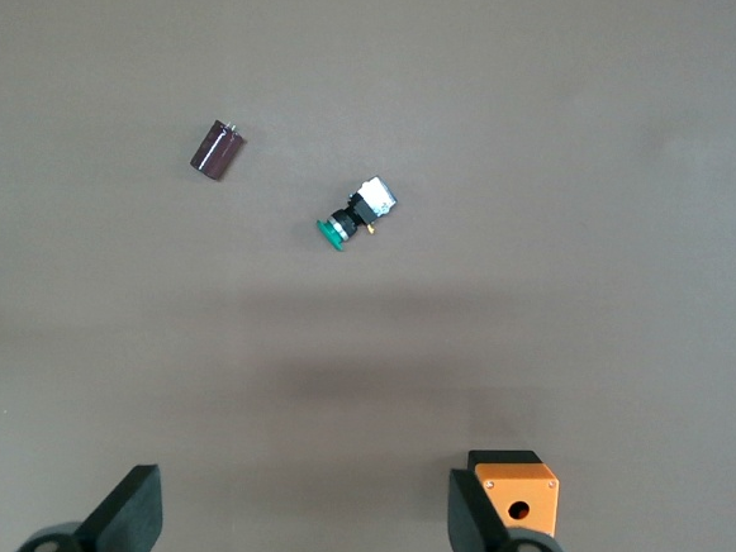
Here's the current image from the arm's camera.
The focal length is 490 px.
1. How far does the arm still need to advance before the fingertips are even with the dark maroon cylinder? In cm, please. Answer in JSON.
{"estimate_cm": 33.5}
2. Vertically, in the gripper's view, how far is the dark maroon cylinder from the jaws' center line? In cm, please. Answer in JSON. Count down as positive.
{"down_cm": -17.8}
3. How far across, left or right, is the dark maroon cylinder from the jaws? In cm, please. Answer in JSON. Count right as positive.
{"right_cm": -9.9}
